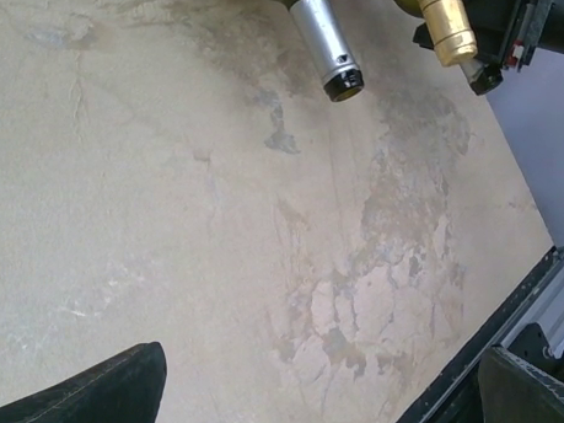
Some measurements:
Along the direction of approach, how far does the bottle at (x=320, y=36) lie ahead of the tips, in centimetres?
About 27.8 cm along the axis.
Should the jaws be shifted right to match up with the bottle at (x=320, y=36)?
no
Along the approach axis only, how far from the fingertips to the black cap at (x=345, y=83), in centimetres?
The black cap at (x=345, y=83) is 25.7 cm ahead.
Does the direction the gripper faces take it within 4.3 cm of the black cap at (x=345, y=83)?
no
